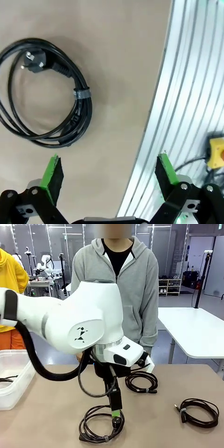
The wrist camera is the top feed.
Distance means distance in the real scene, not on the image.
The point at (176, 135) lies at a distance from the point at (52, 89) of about 33.9 cm.
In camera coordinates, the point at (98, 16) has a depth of 20.5 cm.
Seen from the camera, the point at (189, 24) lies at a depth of 33.4 cm.
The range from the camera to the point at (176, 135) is 43.1 cm.
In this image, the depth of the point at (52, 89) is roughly 23.9 cm.
